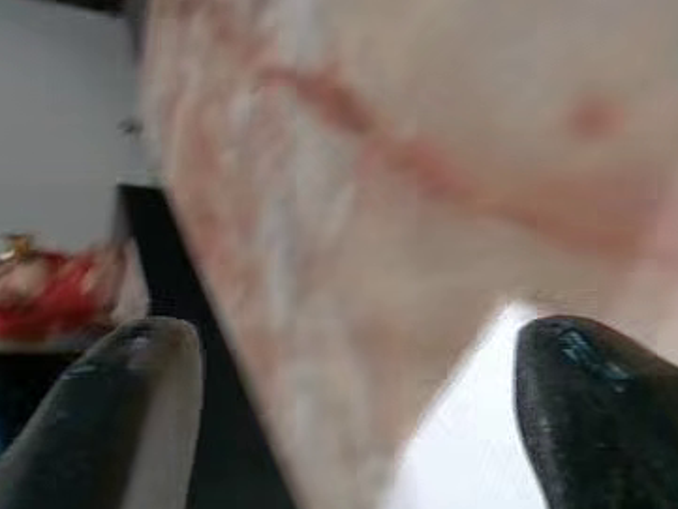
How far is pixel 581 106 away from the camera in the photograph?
0.181 meters

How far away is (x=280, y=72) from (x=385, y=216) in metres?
0.139

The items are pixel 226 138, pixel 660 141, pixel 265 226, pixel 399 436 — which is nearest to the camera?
pixel 660 141

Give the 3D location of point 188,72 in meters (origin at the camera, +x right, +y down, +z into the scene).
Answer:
(-0.112, -0.133, 0.552)

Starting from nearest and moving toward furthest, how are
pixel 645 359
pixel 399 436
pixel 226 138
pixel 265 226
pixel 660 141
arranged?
pixel 645 359
pixel 660 141
pixel 399 436
pixel 265 226
pixel 226 138

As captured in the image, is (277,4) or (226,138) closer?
(277,4)

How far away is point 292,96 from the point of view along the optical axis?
0.357m

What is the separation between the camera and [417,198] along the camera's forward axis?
0.246m

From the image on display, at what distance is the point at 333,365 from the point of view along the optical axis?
295 mm

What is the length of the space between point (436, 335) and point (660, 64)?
0.101m

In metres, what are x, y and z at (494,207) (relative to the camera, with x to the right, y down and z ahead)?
(0.042, -0.012, 0.208)

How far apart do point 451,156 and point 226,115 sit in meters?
0.252

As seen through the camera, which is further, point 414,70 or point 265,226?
point 265,226

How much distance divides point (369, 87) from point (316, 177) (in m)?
0.054

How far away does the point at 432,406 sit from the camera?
228mm

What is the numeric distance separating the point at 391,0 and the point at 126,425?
9.15 inches

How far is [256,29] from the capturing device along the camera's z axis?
1.349 ft

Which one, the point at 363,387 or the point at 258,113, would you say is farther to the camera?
the point at 258,113

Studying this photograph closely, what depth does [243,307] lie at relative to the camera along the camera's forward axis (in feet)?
1.313

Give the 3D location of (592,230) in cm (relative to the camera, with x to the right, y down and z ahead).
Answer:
(5.8, -0.5, 17.5)

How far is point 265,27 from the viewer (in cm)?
39.8

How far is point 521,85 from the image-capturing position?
202 millimetres

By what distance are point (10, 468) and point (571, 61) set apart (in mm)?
162
